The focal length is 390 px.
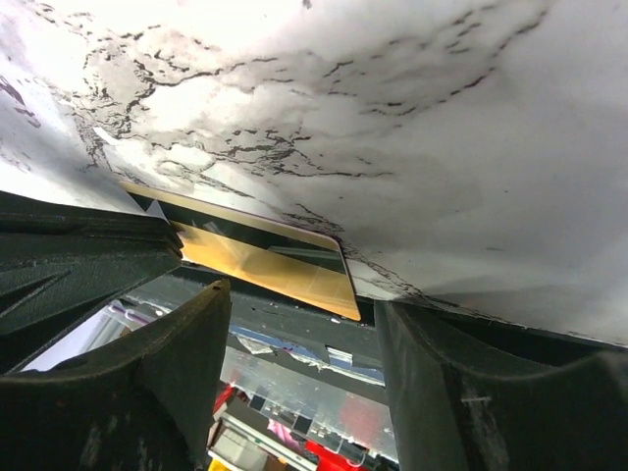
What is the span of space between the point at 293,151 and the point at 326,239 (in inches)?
1.24

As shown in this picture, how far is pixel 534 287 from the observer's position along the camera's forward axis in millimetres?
81

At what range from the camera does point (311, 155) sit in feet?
0.254

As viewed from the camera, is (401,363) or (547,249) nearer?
(547,249)

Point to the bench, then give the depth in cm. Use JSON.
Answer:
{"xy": [392, 118], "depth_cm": 6.1}

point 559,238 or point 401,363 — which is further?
point 401,363

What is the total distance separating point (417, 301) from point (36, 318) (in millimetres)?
130

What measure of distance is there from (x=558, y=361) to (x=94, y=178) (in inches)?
6.57

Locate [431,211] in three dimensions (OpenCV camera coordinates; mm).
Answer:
(22, -5, 76)

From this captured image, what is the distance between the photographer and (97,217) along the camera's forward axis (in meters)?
0.128

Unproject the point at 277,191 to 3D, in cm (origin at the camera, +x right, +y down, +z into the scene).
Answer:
(-1.0, -1.1, 9.5)

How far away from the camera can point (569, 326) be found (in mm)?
88

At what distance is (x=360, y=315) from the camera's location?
14.3 cm

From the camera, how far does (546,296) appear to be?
0.083 metres

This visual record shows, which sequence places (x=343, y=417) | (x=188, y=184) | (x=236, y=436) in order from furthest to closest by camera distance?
(x=236, y=436) → (x=343, y=417) → (x=188, y=184)

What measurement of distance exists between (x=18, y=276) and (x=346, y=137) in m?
0.107

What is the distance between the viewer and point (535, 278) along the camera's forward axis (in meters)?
0.079

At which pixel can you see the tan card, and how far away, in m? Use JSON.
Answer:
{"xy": [264, 260], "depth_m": 0.138}

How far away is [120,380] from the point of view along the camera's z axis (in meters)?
0.064
